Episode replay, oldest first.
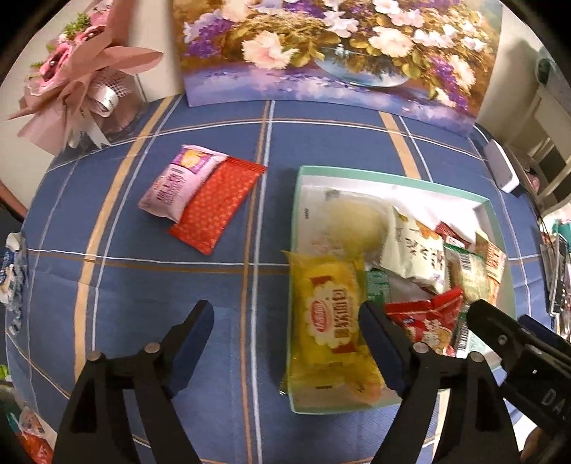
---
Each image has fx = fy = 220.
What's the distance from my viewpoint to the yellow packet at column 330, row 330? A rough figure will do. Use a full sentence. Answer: Seen from the camera, the yellow packet at column 330, row 330 lies at a depth of 12 centimetres.
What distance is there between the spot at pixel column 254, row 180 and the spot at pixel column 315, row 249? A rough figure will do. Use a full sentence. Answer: The spot at pixel column 315, row 249 lies at a distance from the spot at pixel column 254, row 180 of about 11 centimetres.
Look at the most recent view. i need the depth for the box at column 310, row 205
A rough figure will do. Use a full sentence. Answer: Along the camera's viewing axis, the box at column 310, row 205 is 21 centimetres out.
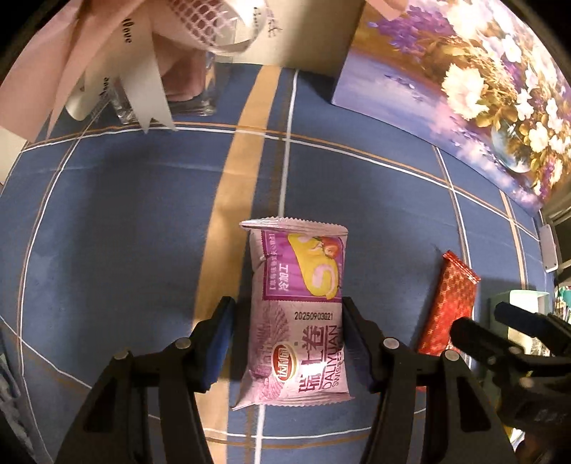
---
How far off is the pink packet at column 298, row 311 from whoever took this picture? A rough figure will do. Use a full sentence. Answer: The pink packet at column 298, row 311 has a depth from the camera of 10 centimetres.
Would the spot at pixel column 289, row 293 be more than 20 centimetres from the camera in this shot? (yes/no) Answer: No
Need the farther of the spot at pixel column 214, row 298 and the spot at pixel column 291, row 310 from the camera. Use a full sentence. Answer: Comparing how far the spot at pixel column 214, row 298 and the spot at pixel column 291, row 310 are from the camera, the farther is the spot at pixel column 214, row 298.
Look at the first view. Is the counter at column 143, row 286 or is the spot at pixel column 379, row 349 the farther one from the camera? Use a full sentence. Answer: Of the counter at column 143, row 286 and the spot at pixel column 379, row 349, the one farther from the camera is the counter at column 143, row 286.
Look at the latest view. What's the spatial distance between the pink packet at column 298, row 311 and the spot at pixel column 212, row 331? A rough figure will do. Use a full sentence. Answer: Taking depth into account, the pink packet at column 298, row 311 and the spot at pixel column 212, row 331 are 4 centimetres apart.
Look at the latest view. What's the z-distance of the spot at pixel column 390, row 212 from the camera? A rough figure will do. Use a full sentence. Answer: In camera coordinates, the spot at pixel column 390, row 212 has a depth of 17 centimetres.
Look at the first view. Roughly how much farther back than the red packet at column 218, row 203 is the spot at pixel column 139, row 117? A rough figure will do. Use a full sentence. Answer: The depth offset of the spot at pixel column 139, row 117 relative to the red packet at column 218, row 203 is 10 centimetres.
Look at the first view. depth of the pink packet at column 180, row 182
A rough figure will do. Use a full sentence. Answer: Relative to the camera, the pink packet at column 180, row 182 sits at a depth of 21 centimetres.
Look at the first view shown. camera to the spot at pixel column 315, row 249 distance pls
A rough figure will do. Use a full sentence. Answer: The camera sees the spot at pixel column 315, row 249 at a depth of 19 centimetres.
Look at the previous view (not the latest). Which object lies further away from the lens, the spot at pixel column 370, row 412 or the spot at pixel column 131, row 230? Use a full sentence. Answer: Ranking the spot at pixel column 370, row 412 and the spot at pixel column 131, row 230 by depth, the farther comes out as the spot at pixel column 131, row 230.
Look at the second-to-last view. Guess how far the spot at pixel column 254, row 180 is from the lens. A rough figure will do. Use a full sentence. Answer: Looking through the camera, the spot at pixel column 254, row 180 is about 24 centimetres away.
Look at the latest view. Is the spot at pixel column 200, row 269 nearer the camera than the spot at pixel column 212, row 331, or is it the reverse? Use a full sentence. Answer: Out of the spot at pixel column 200, row 269 and the spot at pixel column 212, row 331, closest to the camera is the spot at pixel column 212, row 331.
